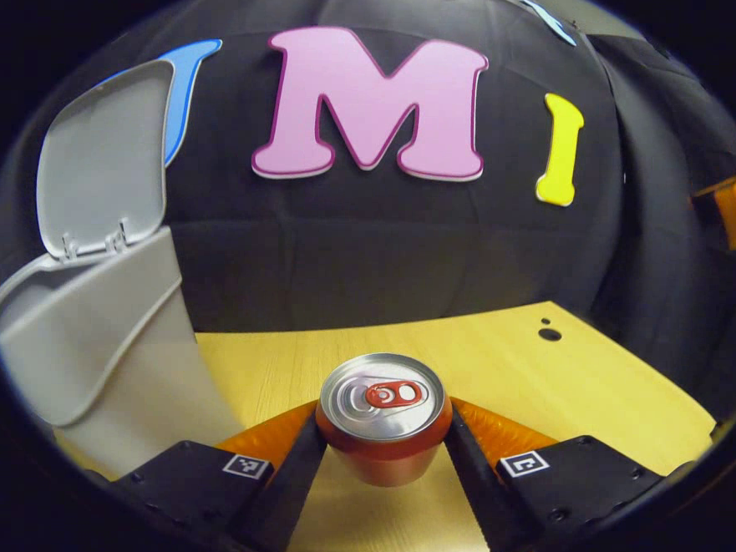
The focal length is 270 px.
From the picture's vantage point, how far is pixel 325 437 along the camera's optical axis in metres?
0.105

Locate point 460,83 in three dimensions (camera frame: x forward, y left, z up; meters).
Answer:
(0.303, -0.141, 0.354)

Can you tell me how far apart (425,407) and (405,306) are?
0.440m

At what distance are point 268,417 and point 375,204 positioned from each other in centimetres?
39.5

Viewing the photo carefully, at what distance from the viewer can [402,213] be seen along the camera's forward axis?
42.1 centimetres

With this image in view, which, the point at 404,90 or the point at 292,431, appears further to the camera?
the point at 404,90

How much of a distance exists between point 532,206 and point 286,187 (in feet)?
1.508

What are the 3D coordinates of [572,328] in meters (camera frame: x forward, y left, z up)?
(0.496, -0.491, -0.145)

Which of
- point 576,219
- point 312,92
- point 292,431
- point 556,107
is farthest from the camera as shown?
point 576,219

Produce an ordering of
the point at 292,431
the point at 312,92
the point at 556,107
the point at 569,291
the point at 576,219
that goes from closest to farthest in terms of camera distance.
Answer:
the point at 292,431 → the point at 312,92 → the point at 556,107 → the point at 576,219 → the point at 569,291

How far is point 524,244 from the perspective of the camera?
19.53 inches

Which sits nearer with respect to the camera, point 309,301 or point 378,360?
point 378,360

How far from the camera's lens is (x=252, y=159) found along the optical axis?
0.330 meters

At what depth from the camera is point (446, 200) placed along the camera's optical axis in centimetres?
42.0

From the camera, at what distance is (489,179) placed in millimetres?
410

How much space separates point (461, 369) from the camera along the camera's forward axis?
0.412m

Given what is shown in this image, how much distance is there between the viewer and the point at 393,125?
0.335 meters

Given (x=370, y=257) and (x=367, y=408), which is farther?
(x=370, y=257)

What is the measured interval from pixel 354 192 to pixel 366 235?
0.084 metres

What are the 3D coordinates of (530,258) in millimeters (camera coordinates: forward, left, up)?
(523, -366, 46)

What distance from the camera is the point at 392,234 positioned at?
1.440 feet

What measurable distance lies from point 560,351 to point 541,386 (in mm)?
135

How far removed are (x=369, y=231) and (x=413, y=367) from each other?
0.339 metres
